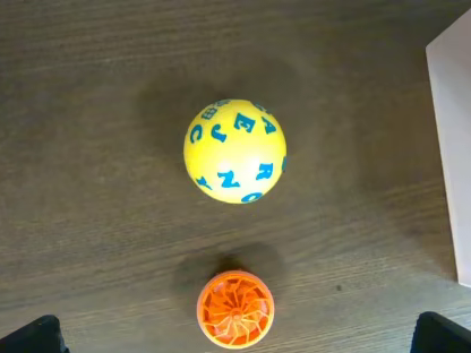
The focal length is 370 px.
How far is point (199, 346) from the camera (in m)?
0.268
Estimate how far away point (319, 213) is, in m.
0.275
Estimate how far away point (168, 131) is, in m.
0.274
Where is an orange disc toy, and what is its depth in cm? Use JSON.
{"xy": [236, 308], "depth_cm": 24.1}
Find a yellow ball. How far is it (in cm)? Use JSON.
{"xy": [234, 149], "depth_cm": 21.1}
